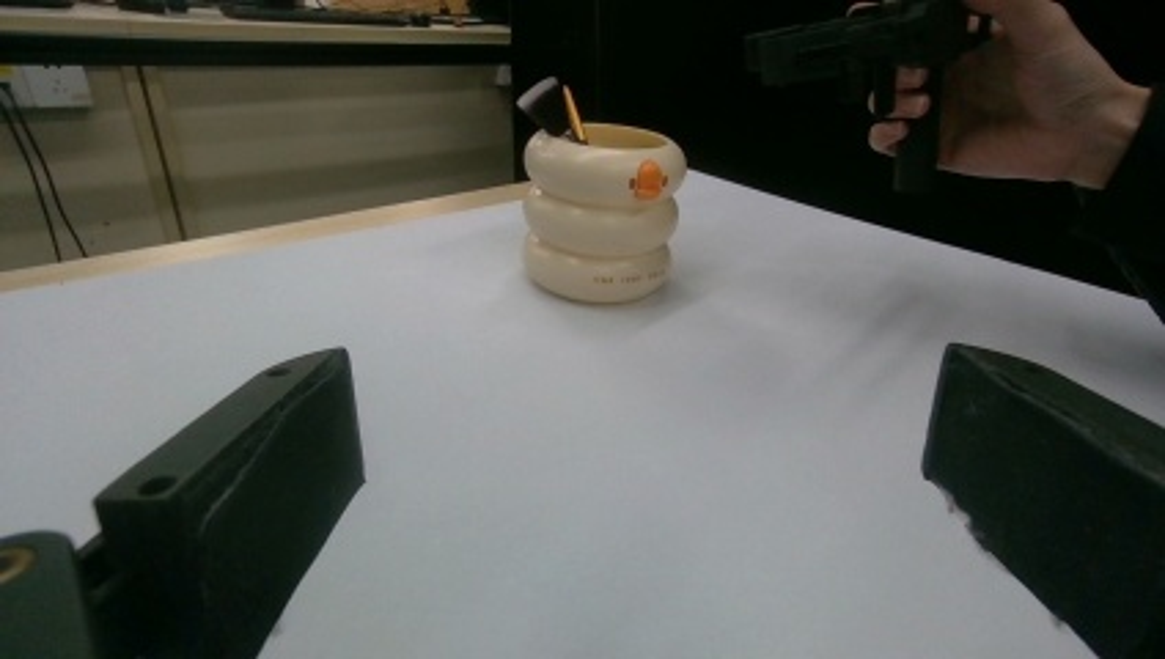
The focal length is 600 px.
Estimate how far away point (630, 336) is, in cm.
35.2
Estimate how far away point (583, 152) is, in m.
0.342
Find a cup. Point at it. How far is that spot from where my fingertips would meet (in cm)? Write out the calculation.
Where the fingertips would meet: at (637, 364), depth ≈ 11.2 cm
Cup: at (600, 212), depth ≈ 35.4 cm
Ahead = object depth − fingertip depth = 35.4 − 11.2 = 24.2 cm
Right of the fingertips ≈ 0.1 cm
Down from the fingertips ≈ -7.6 cm
Total distance = √(ahead² + right² + down²) = √(24.2² + 0.1² + (-7.6)²) = 25.4 cm
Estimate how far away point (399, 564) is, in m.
0.201
